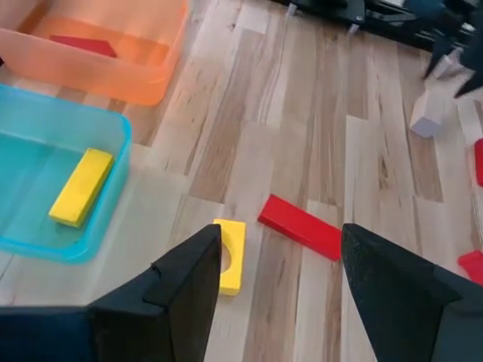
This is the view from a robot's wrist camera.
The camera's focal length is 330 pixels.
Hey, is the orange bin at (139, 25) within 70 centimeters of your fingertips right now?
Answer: Yep
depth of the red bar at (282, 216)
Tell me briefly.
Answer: Estimated at 32.8 centimeters.
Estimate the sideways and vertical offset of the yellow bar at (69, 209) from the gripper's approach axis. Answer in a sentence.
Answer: In the end effector's frame, pointing the fingers straight at the yellow bar at (69, 209) calls for a shift of 17.3 centimeters to the left and 6.1 centimeters down.
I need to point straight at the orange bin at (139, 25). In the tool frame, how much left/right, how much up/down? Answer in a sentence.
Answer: Aligning the claw with the orange bin at (139, 25) in the end effector's frame takes 16.3 centimeters to the left and 10.5 centimeters up.
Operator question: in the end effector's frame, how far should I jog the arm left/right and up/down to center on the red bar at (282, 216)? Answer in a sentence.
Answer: The sideways and vertical offset from the gripper's axis to the red bar at (282, 216) is 1.4 centimeters to the right and 8.8 centimeters down.
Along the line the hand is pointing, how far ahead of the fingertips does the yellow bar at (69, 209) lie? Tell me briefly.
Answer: Something like 15.9 centimeters.
